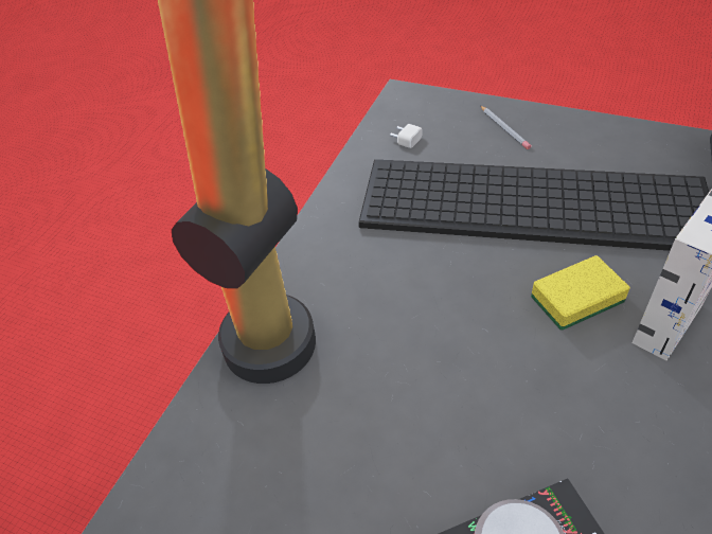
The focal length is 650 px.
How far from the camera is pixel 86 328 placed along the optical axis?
1.596 meters

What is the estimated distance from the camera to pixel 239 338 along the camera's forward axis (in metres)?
0.693

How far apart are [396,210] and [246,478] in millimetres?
390

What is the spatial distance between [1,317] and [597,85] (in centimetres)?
191.4

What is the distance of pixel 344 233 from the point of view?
33.30 inches

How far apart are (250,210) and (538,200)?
43.8 centimetres

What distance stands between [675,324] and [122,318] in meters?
1.321

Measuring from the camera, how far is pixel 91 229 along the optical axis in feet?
6.049

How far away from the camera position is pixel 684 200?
2.689 feet

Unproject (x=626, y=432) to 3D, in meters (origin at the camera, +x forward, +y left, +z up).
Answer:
(0.634, -0.261, -0.160)

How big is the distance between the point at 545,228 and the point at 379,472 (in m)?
0.370

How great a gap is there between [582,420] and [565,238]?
24.3cm

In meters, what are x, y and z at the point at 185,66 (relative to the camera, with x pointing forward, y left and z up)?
(0.430, 0.113, 0.134)

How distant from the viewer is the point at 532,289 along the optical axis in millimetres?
745

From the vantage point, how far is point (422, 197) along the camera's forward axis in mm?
857

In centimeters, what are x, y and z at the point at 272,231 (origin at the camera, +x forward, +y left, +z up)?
(57.7, 7.4, 3.2)

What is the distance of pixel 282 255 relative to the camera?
0.826 m

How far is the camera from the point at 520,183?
0.862 meters
